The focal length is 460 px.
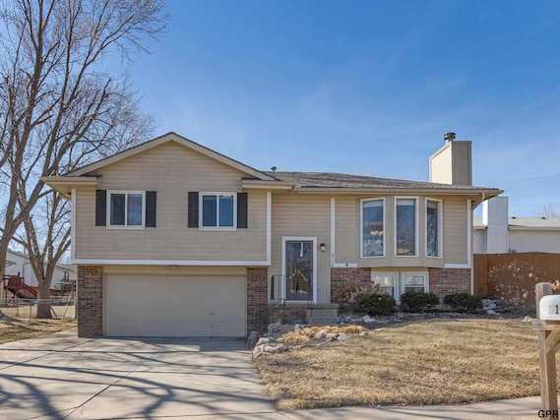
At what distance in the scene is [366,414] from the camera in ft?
17.6

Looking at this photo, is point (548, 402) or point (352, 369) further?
point (352, 369)

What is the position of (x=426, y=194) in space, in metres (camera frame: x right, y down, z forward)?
(4.48, -0.48, 14.20)

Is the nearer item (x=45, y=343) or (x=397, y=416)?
(x=397, y=416)

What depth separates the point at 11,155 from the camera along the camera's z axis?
18.5 metres

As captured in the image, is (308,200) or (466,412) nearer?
(466,412)

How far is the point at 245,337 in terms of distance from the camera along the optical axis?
13431mm

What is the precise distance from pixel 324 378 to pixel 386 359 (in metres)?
1.48

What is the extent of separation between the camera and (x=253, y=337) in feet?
40.3

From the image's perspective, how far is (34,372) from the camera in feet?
26.2

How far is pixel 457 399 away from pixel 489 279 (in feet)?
38.9

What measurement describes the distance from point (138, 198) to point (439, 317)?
362 inches

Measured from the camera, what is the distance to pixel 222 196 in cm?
1352

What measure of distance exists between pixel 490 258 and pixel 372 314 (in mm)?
6935

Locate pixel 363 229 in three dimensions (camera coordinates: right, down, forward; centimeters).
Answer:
(262, 62, 1450)

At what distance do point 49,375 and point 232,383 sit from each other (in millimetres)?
3249

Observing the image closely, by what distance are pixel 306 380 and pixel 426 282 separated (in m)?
8.84

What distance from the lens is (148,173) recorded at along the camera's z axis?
13.3 m

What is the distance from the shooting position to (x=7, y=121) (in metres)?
17.3

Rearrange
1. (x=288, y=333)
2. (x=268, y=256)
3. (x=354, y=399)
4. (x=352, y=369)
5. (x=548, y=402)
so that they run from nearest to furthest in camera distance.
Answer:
(x=548, y=402)
(x=354, y=399)
(x=352, y=369)
(x=288, y=333)
(x=268, y=256)

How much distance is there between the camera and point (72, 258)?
41.8 ft

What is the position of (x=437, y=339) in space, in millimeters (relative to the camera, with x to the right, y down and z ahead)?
(3115, 2572, 9189)

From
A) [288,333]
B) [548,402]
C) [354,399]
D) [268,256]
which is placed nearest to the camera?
[548,402]
